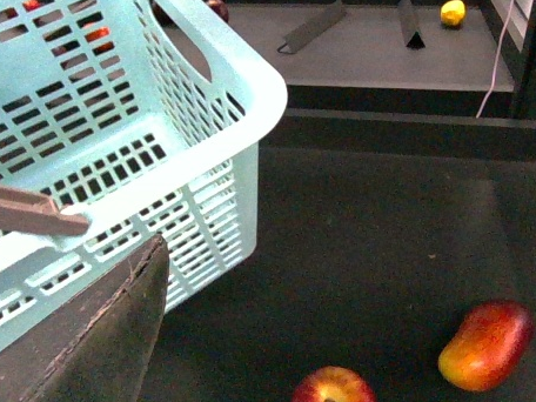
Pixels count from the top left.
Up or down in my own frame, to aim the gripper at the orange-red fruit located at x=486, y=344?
Down
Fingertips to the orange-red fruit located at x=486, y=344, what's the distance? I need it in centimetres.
About 41.9 centimetres
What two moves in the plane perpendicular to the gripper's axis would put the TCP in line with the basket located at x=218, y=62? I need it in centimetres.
7.5 centimetres left, 3.1 centimetres down
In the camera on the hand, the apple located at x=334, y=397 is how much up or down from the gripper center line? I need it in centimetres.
32.7 centimetres down
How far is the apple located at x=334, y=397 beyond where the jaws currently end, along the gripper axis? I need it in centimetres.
About 17.1 centimetres
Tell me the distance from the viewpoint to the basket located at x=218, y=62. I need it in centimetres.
About 29.6 centimetres
